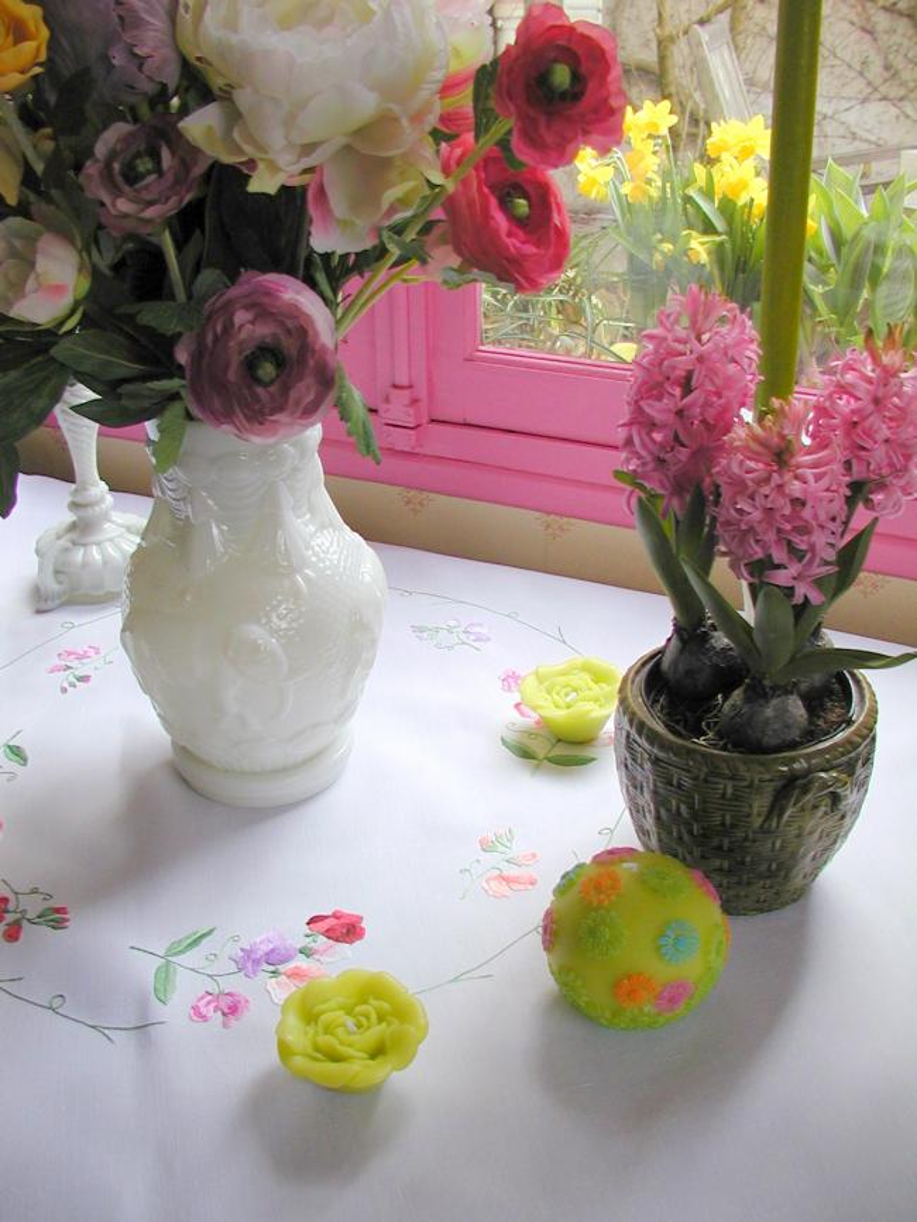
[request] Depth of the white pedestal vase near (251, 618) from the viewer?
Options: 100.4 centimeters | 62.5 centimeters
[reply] 100.4 centimeters
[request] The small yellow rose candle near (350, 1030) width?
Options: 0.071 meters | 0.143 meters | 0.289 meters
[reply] 0.071 meters
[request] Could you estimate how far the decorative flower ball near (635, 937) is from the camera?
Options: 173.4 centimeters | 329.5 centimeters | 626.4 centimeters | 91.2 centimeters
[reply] 91.2 centimeters
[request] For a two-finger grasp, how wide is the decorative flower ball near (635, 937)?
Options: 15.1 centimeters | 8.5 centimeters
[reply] 8.5 centimeters
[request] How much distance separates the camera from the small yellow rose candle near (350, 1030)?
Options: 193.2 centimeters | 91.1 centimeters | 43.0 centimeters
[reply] 91.1 centimeters
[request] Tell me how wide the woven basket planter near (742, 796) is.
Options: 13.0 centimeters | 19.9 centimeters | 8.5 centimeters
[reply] 13.0 centimeters
